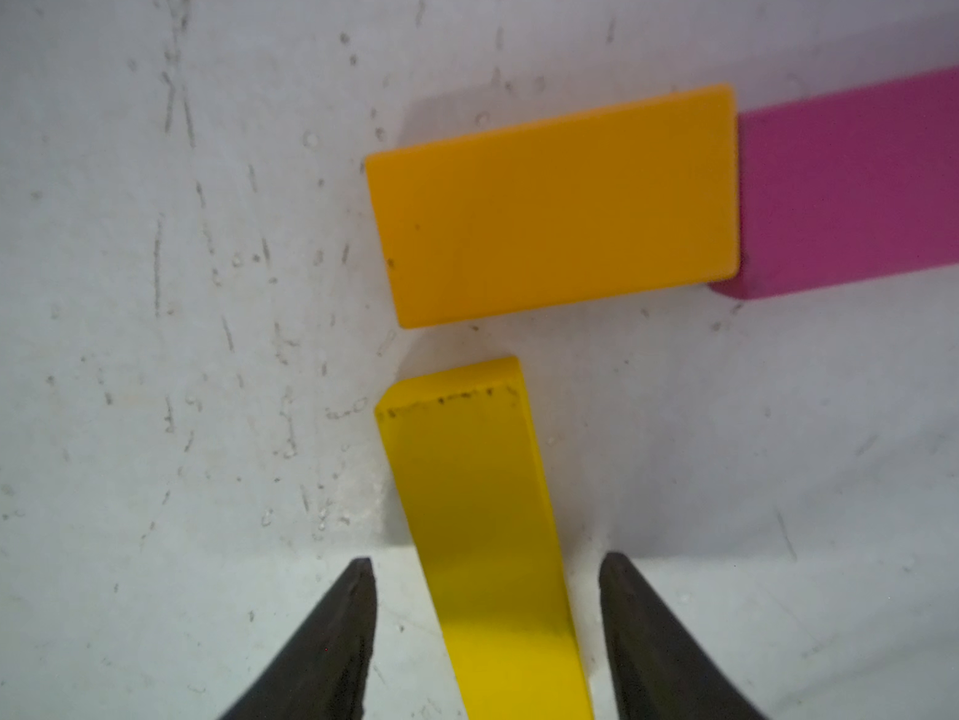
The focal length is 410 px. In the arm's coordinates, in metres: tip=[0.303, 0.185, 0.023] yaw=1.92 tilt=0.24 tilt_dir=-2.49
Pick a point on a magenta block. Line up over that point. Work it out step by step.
Magenta block: pixel (911, 166)
Where the gripper would land: (487, 579)
Offset right in the picture ≈ 0.068 m
Offset up in the picture ≈ 0.082 m
Picture right, in the arm's axes = (cos(yaw), sin(yaw)) = (cos(1.92), sin(1.92)) = (-0.342, 0.940)
Picture up, in the arm's axes = (-sin(yaw), cos(yaw)) = (-0.940, -0.342)
Move = offset right * picture right + offset up * picture up = 0.068 * (-0.342, 0.940) + 0.082 * (-0.940, -0.342) = (-0.100, 0.036) m
Target = tip + move = (0.303, 0.185) + (-0.100, 0.036) = (0.203, 0.221) m
Length of the move = sqrt((-0.100)^2 + 0.036^2) = 0.106 m
Lined up already (within 0.02 m)? 0.106 >= 0.02, so no
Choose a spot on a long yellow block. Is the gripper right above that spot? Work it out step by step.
Long yellow block: pixel (476, 526)
Where the gripper would land: (487, 579)
Offset right in the picture ≈ -0.001 m
Offset up in the picture ≈ 0.016 m
Picture right, in the arm's axes = (cos(yaw), sin(yaw)) = (cos(1.92), sin(1.92)) = (-0.342, 0.940)
Picture up, in the arm's axes = (-sin(yaw), cos(yaw)) = (-0.940, -0.342)
Move = offset right * picture right + offset up * picture up = -0.001 * (-0.342, 0.940) + 0.016 * (-0.940, -0.342) = (-0.015, -0.006) m
Target = tip + move = (0.303, 0.185) + (-0.015, -0.006) = (0.288, 0.179) m
Length of the move = sqrt((-0.015)^2 + (-0.006)^2) = 0.016 m
Lined up (within 0.02 m)? 0.016 < 0.02, so yes
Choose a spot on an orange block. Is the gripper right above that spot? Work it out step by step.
Orange block: pixel (553, 205)
Where the gripper would land: (487, 579)
Offset right in the picture ≈ 0.012 m
Offset up in the picture ≈ 0.077 m
Picture right, in the arm's axes = (cos(yaw), sin(yaw)) = (cos(1.92), sin(1.92)) = (-0.342, 0.940)
Picture up, in the arm's axes = (-sin(yaw), cos(yaw)) = (-0.940, -0.342)
Move = offset right * picture right + offset up * picture up = 0.012 * (-0.342, 0.940) + 0.077 * (-0.940, -0.342) = (-0.076, -0.015) m
Target = tip + move = (0.303, 0.185) + (-0.076, -0.015) = (0.227, 0.170) m
Length of the move = sqrt((-0.076)^2 + (-0.015)^2) = 0.077 m
Lined up (within 0.02 m)? 0.077 >= 0.02, so no
